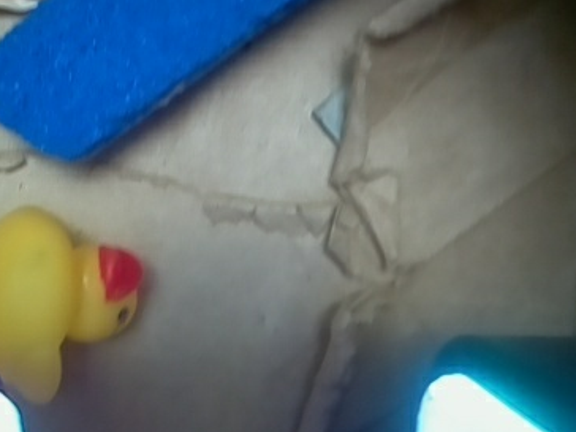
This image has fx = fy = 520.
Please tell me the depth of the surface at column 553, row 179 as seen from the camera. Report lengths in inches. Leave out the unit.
4.4
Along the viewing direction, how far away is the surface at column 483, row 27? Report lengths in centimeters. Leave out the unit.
10.9
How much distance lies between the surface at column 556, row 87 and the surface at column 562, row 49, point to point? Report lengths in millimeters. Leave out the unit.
8
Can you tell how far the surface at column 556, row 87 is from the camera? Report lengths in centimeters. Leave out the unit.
11.2
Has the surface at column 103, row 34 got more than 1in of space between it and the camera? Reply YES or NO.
YES.
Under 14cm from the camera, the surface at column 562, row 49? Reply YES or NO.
YES.
